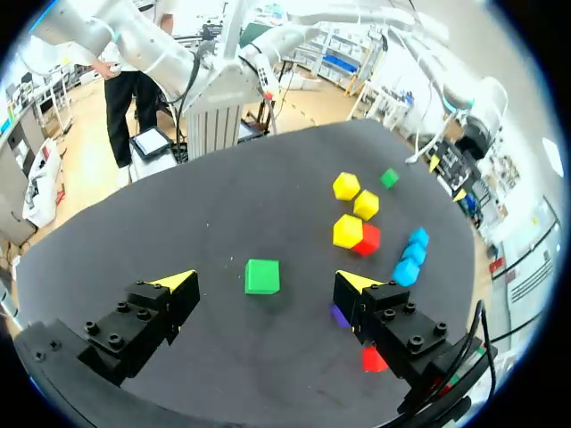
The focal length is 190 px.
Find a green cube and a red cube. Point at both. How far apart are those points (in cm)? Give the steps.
Green cube: at (262, 272), depth ≈ 17.0 cm
Red cube: at (369, 244), depth ≈ 22.6 cm
Offset in the image plane ≈ 13.9 cm
Depth offset = 22.6 − 17.0 = 5.6 cm
Straight-line distance = √(offset in the image plane² + depth offset²) = √(13.9² + 5.6²) = 15.0 cm
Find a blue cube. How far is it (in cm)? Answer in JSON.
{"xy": [407, 271], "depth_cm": 21.5}
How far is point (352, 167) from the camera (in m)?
0.363
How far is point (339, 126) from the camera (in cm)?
47.2
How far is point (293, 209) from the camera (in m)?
0.261
